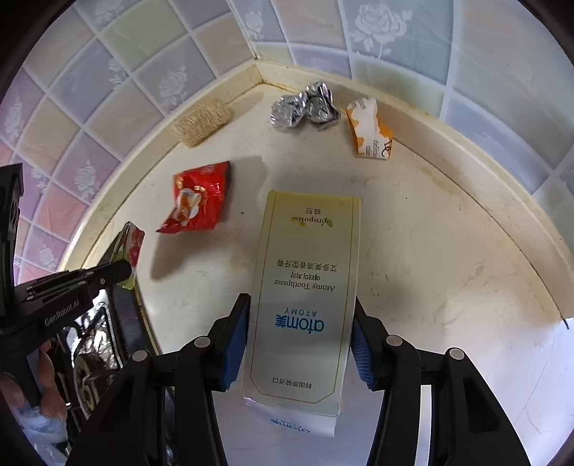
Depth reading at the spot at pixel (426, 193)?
13.1 cm
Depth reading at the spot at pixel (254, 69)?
23.0 cm
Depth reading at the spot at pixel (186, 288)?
15.4 cm
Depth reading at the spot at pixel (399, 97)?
13.1 cm
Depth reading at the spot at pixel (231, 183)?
17.8 cm
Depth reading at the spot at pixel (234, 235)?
15.8 cm
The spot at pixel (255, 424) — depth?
10.8 cm
